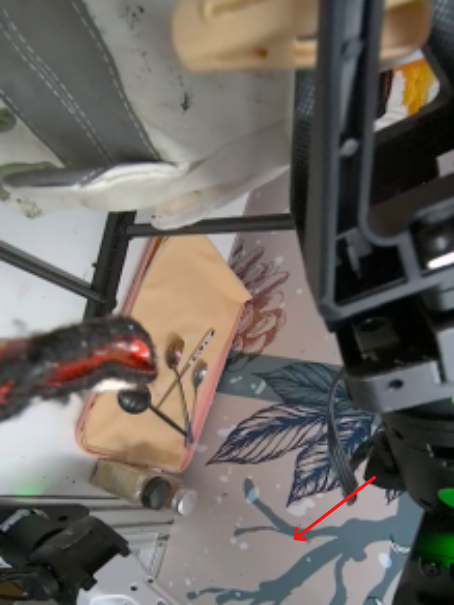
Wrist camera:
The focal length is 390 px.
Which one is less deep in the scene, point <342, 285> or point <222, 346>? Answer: point <342, 285>
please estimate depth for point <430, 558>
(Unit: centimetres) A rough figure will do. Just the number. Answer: 15
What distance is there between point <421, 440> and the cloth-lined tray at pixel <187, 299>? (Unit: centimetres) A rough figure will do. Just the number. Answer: 56
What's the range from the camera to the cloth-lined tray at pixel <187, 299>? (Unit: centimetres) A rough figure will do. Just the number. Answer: 67
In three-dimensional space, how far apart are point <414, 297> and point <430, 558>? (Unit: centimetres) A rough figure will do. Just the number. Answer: 13
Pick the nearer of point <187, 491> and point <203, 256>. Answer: point <187, 491>
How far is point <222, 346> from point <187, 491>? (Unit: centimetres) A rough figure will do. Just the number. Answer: 30
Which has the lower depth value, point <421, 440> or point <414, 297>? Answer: point <414, 297>
